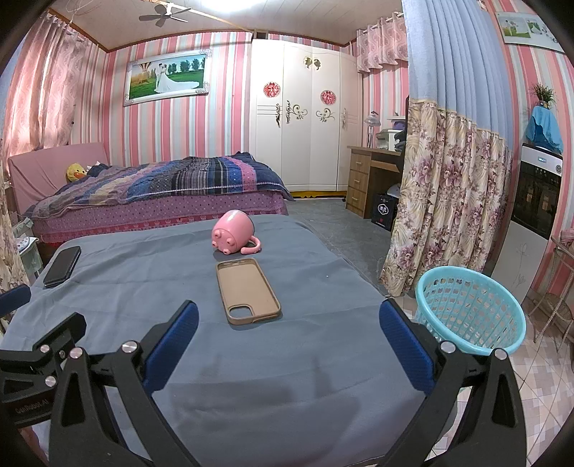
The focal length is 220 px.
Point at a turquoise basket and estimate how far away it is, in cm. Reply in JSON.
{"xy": [465, 308], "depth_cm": 36.2}
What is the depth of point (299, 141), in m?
2.595
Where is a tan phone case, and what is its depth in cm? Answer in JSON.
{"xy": [244, 286], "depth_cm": 33.7}
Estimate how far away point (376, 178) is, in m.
2.045
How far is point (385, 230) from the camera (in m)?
1.929
